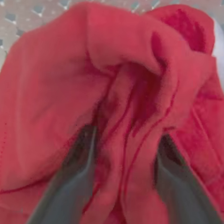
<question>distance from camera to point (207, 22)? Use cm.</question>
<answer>12.0</answer>
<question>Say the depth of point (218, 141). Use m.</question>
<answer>0.111</answer>
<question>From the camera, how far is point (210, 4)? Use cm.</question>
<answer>11.6</answer>
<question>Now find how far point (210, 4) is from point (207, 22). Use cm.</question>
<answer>0.9</answer>
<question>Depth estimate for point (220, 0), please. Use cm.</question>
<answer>11.0</answer>
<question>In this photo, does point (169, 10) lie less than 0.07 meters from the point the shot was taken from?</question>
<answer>no</answer>
